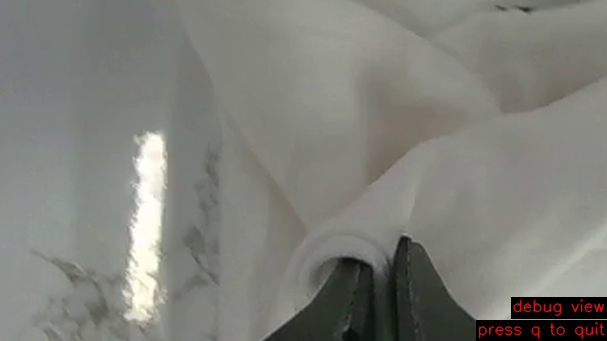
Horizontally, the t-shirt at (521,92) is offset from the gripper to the right.
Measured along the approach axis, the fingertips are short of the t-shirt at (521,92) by 75 millimetres.
